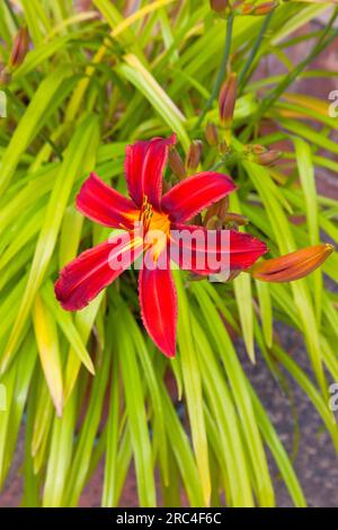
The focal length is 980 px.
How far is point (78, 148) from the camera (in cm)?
88.7
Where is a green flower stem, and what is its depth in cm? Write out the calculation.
Position in the image: (220, 71)
Endpoints: (198, 127), (232, 14)
Size in the image = √((232 − 198)² + (127 − 14)²) = 118 px
Real size ≈ 9.6 cm
Distance = focal length × real size / size in the image = 980 × 9.6 / 118 = 79.7 cm
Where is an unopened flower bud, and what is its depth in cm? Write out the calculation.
Position in the image: (292, 264)
Endpoints: (254, 276), (332, 250)
Size in the image = √((332 − 254)² + (276 − 250)²) = 82 px
Real size ≈ 5.3 cm
Distance = focal length × real size / size in the image = 980 × 5.3 / 82 = 63.3 cm
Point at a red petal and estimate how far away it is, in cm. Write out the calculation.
Position in the image: (159, 307)
Endpoints: (153, 270), (168, 356)
Size in the image = √((168 − 153)² + (356 − 270)²) = 87 px
Real size ≈ 5.5 cm
Distance = focal length × real size / size in the image = 980 × 5.5 / 87 = 62.0 cm
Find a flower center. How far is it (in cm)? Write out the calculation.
Position in the image: (154, 229)
Endpoints: (145, 195), (157, 259)
Size in the image = √((157 − 145)² + (259 − 195)²) = 65 px
Real size ≈ 4.2 cm
Distance = focal length × real size / size in the image = 980 × 4.2 / 65 = 63.3 cm
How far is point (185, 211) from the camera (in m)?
0.611
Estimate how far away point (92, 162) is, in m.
0.893
